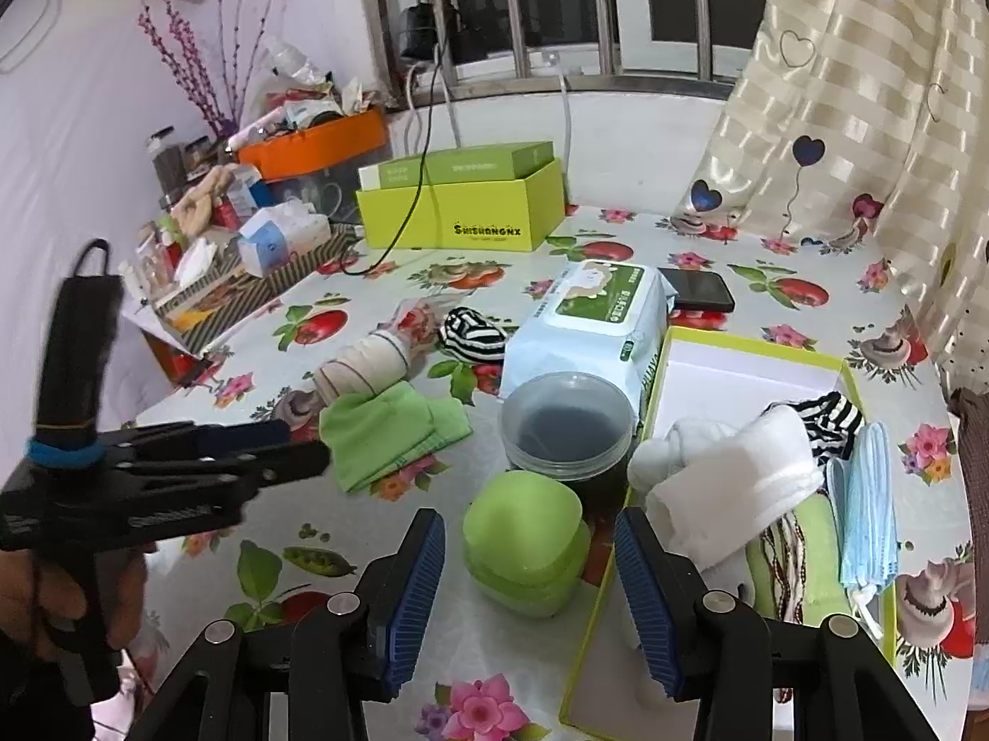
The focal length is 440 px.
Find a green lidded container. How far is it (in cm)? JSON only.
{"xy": [528, 541], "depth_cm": 17.3}
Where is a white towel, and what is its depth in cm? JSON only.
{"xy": [733, 485], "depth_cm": 16.9}
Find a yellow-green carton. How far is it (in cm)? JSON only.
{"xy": [457, 209], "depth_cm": 51.4}
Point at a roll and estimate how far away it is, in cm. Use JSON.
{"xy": [362, 361], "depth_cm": 31.3}
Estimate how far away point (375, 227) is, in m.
0.574
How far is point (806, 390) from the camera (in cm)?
29.7
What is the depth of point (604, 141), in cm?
54.9
